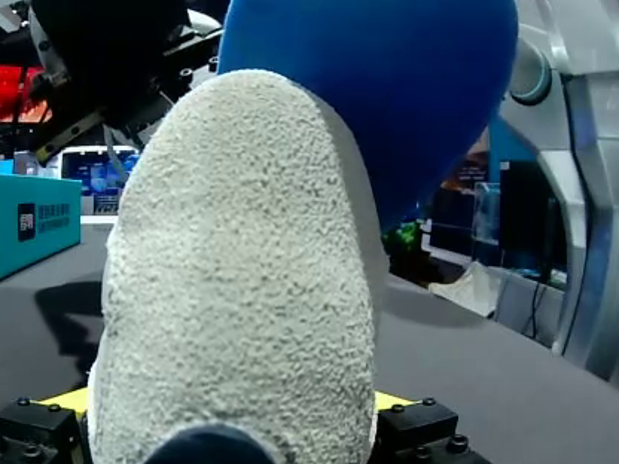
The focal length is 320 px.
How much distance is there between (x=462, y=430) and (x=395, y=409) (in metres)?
0.101

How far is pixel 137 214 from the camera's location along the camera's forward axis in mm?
57

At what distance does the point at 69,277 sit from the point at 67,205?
0.820ft

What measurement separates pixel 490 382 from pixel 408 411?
0.167 m

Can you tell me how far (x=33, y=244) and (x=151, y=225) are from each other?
473 millimetres

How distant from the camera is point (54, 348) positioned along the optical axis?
151 mm

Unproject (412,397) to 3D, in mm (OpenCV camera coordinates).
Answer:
(69, 98, 169)

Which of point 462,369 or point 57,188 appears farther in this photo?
point 57,188

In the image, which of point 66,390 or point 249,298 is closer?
point 249,298

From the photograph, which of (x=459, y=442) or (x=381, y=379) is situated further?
(x=381, y=379)

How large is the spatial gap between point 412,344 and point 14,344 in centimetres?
32.2

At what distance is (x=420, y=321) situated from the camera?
315 millimetres

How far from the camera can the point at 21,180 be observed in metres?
0.297

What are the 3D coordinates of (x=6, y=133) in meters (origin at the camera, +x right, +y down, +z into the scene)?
(-5.225, -2.116, 3.515)

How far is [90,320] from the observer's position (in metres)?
0.210

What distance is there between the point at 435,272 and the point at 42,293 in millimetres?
4236

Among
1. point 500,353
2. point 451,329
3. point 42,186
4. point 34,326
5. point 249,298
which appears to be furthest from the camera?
point 42,186

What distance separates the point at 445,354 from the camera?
23.8 centimetres

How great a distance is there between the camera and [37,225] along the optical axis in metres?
0.354

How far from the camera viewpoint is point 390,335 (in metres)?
0.272

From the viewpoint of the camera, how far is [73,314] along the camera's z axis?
0.213 meters

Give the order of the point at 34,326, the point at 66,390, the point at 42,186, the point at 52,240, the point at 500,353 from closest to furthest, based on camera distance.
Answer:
the point at 66,390
the point at 34,326
the point at 500,353
the point at 42,186
the point at 52,240

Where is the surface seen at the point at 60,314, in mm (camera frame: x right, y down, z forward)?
(-216, 68, 206)
